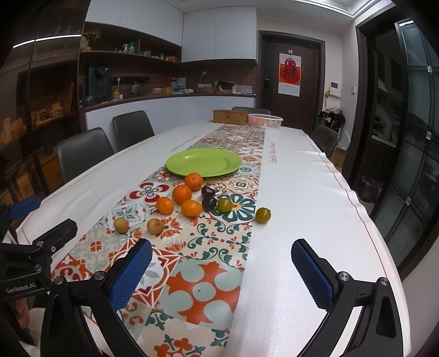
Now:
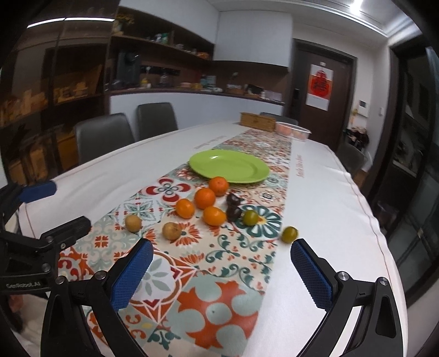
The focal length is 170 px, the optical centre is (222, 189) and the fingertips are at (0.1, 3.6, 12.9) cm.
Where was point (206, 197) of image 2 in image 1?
[182, 193]
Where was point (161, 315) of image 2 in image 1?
[154, 299]
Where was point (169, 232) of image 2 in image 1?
[153, 227]
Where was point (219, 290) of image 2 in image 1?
[202, 271]
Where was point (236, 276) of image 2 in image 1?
[216, 257]
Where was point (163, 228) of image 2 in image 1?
[147, 224]
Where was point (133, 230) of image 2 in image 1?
[122, 231]
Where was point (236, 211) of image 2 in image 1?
[211, 201]
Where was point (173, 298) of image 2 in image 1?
[163, 283]
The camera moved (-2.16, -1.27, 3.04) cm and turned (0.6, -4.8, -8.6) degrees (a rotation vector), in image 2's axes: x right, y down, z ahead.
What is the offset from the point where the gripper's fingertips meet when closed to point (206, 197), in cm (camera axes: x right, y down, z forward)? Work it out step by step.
Match in image 1: (182, 193)
Lens distortion: small
With the camera's turn undone = (182, 193) rotated by (-0.6, 4.8, 8.6) degrees = (196, 190)
Shift in x = 196 - 206 = -10 px
Pixels from centre = 196 - 222 = -26 px
Depth = (focal length · move right - pixels from centre · move ahead) / shift = (170 · (-2.16) - (-26) · 3.04) / (-10) = (-367.2 - (-79.04)) / (-10) = -288.16 / (-10) = 28.8 cm
Right of the camera = (x - centre x) · depth / focal length = (206 - 222) · 28.8 / 170 = -2.7 cm
Down from the camera = (y - centre y) · depth / focal length = (197 - 189) · 28.8 / 170 = 1.4 cm
Offset = (right, down, depth) - fingertips = (-2.7, 1.4, 28.8) - (0.1, 3.6, 12.9) = (-2.8, -2.2, 15.9) cm
Is that point where the fingertips would close? no
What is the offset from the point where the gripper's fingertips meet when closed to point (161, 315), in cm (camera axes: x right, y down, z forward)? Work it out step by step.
Match in image 1: (154, 299)
Lens distortion: too large to triangulate
Depth ≈ 13.5 cm
Right of the camera ≈ -6.4 cm
Down from the camera ≈ 13.4 cm
Offset = (right, down, depth) - fingertips = (-6.4, 13.4, 13.5) - (0.1, 3.6, 12.9) = (-6.5, 9.8, 0.6) cm
Is that point where the fingertips would close? no
